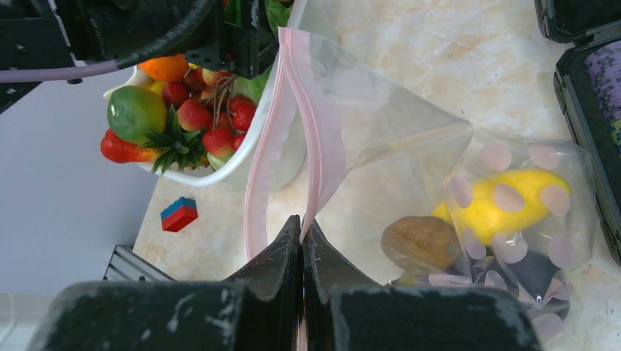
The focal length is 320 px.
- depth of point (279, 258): 93 mm
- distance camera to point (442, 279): 290 mm
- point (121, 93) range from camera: 388 mm
